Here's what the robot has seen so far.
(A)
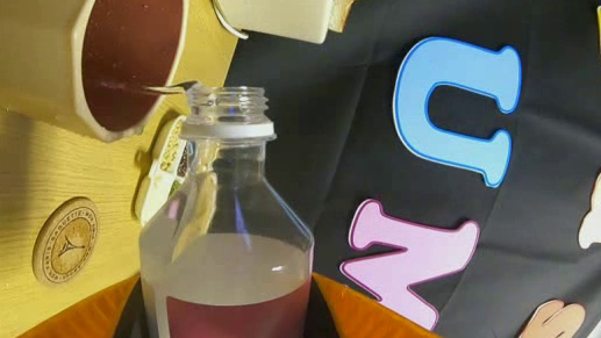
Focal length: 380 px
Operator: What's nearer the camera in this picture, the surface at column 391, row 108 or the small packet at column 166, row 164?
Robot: the small packet at column 166, row 164
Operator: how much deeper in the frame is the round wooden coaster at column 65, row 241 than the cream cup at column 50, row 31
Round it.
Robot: approx. 7 inches
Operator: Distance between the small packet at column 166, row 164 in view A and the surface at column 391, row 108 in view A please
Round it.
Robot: approx. 20 inches
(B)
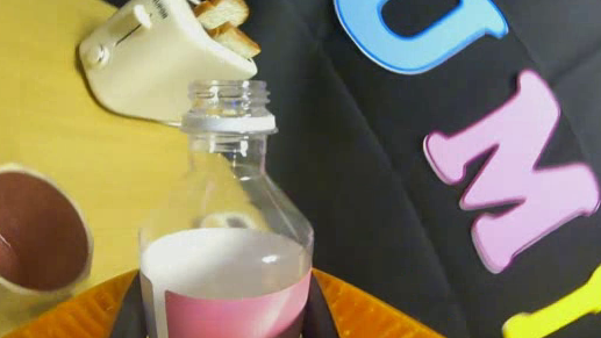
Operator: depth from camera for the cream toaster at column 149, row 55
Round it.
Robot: approx. 16 inches
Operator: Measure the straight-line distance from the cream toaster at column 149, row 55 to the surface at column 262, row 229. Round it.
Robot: approx. 15 inches
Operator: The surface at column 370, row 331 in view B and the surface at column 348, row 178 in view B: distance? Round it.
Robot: approx. 25 inches
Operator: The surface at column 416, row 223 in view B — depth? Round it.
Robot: approx. 28 inches
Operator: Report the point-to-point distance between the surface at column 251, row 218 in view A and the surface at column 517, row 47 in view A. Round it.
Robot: approx. 37 inches
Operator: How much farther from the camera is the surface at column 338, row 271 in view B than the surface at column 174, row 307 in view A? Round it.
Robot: 25 inches
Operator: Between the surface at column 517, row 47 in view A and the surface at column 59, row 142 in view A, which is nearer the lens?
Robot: the surface at column 59, row 142 in view A
